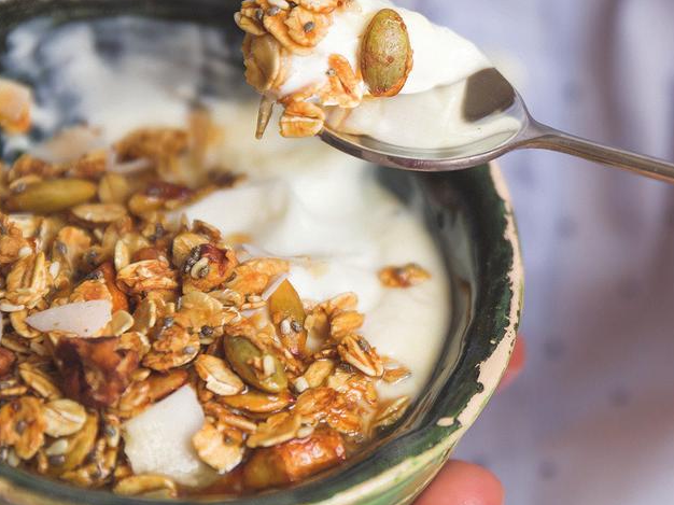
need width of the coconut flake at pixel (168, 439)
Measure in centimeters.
1.3 cm.

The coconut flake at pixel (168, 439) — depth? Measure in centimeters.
26.0 cm.

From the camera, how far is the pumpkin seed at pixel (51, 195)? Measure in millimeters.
296 mm.

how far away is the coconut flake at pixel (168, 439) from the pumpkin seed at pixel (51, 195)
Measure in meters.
0.056 m.

